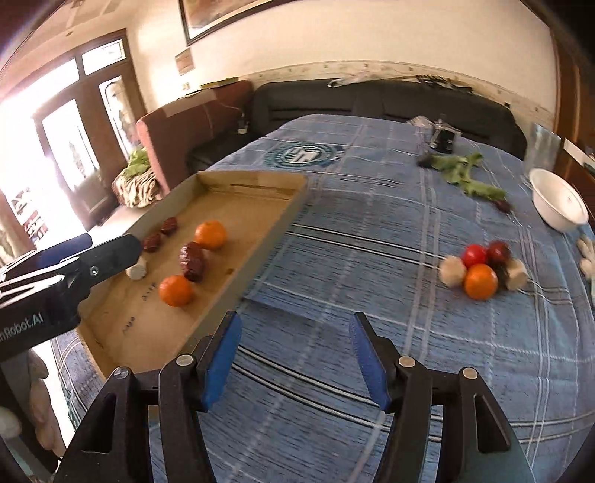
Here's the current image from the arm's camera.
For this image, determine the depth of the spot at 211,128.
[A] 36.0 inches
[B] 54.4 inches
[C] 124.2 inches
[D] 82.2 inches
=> B
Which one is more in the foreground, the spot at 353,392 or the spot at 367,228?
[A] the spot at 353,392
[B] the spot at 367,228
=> A
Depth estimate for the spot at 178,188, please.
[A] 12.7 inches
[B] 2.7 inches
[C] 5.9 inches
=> A
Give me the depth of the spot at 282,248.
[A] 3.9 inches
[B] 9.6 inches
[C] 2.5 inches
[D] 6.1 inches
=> B
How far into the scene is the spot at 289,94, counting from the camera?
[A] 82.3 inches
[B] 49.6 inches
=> B
